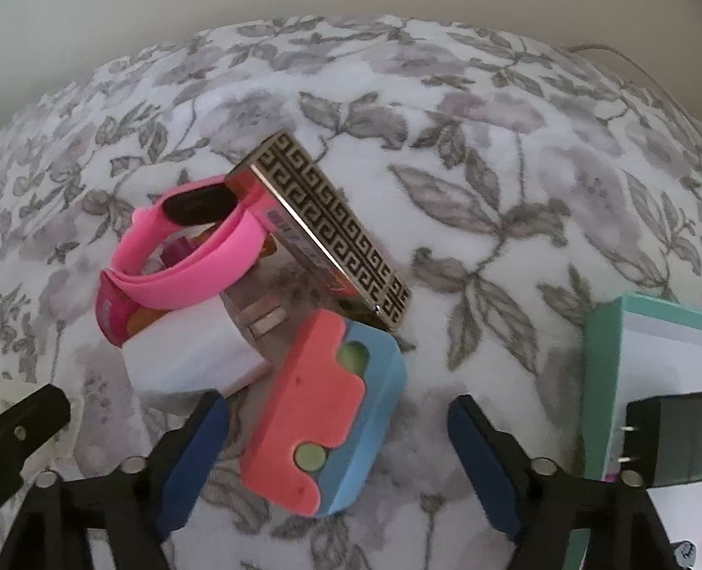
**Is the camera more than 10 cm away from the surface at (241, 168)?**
No.

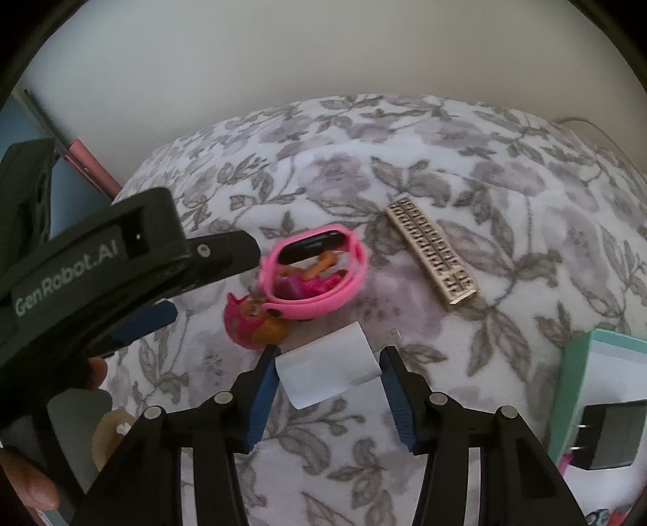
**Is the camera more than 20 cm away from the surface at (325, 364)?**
No.

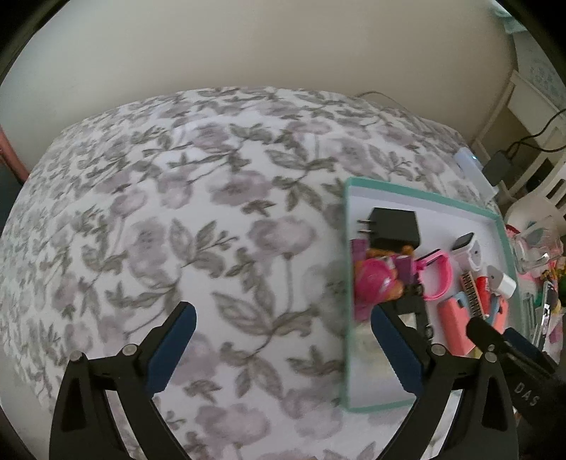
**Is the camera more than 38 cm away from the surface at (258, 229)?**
No.

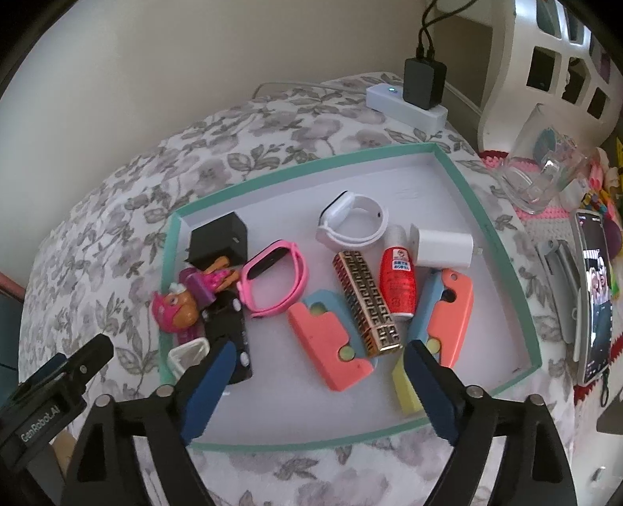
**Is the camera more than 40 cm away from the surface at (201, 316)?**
No.

